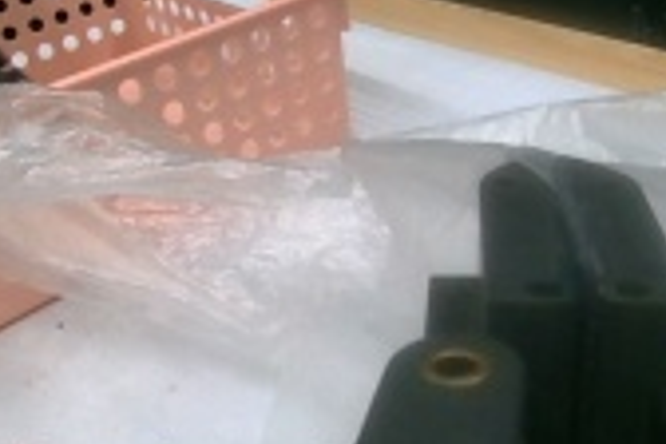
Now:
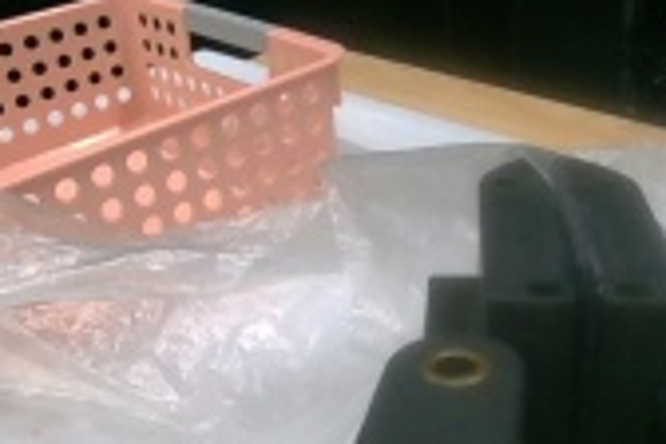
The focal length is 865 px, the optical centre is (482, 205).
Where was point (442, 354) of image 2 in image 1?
on the gripper
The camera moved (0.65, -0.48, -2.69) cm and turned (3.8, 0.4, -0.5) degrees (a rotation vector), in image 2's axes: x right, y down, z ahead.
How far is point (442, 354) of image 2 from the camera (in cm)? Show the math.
In image 1: it moves with the camera, so can't triangulate
Depth ≈ 7.4 cm
